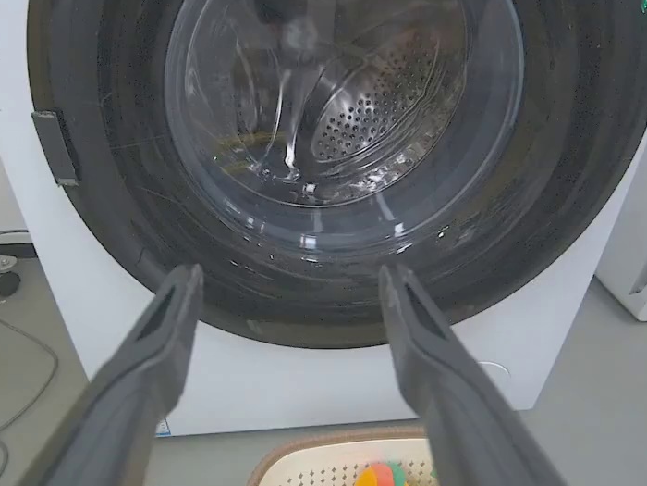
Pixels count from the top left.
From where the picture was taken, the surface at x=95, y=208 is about 38.8 cm away.
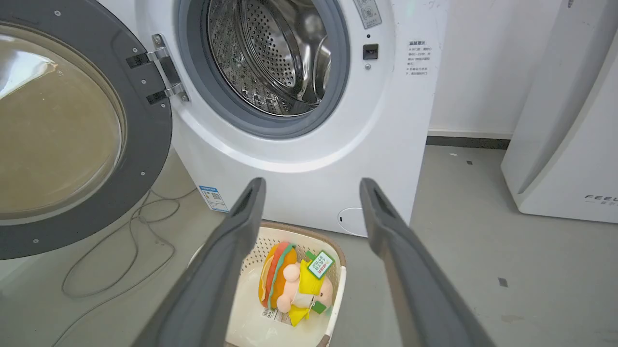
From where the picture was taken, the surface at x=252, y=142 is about 55.9 cm away.
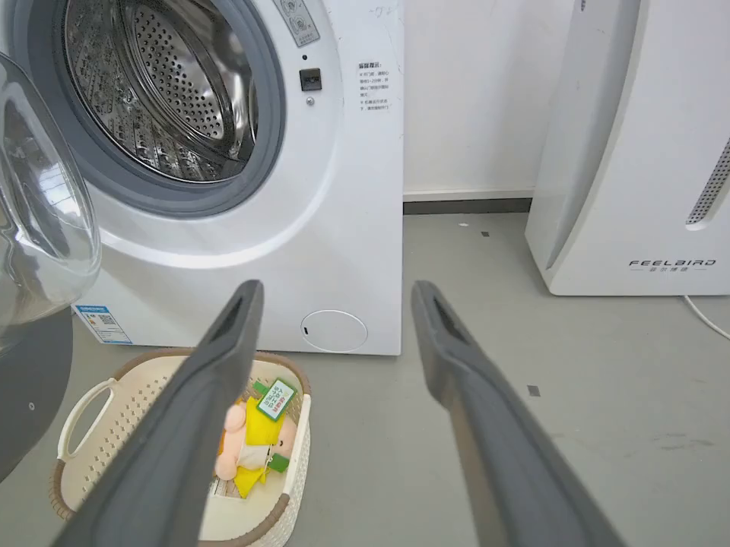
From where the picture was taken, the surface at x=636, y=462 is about 54.8 cm away.
